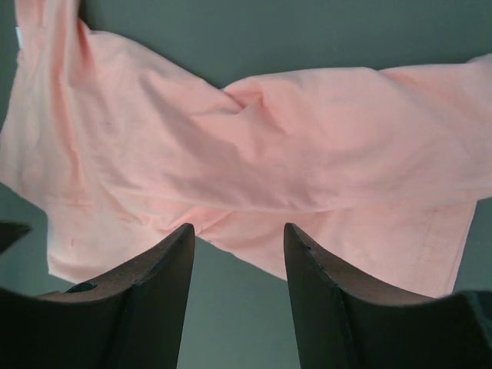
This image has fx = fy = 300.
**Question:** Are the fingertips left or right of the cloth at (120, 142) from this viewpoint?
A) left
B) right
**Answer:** B

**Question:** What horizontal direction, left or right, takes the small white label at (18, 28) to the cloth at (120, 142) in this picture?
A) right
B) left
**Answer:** A

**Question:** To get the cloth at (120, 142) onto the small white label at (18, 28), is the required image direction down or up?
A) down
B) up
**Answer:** B

